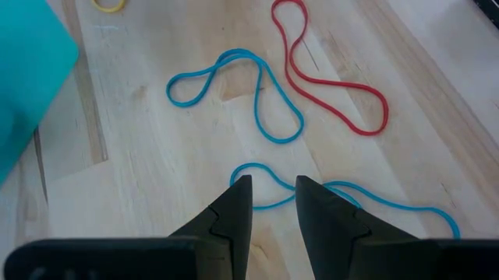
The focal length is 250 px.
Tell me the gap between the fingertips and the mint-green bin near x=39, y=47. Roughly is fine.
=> Around 7 inches
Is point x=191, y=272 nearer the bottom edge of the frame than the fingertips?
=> Yes
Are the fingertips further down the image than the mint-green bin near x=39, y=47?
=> Yes
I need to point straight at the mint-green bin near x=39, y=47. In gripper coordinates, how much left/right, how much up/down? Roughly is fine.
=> Left 6 inches, up 2 inches
